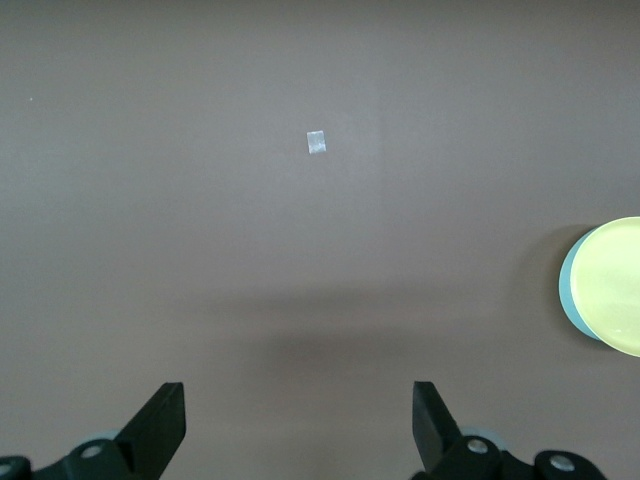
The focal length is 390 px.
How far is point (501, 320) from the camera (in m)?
0.57
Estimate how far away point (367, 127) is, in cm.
54.6
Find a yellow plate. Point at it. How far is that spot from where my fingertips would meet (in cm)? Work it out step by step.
Where the fingertips would meet: pixel (298, 390), depth ≈ 16.4 cm
Yellow plate: pixel (618, 285), depth ≈ 55.1 cm
Ahead = object depth − fingertip depth = 55.1 − 16.4 = 38.7 cm
Right of the fingertips ≈ 43.4 cm
Down from the fingertips ≈ -0.3 cm
Straight-line distance = √(ahead² + right² + down²) = √(38.7² + 43.4² + (-0.3)²) = 58.1 cm
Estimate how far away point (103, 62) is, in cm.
54.5
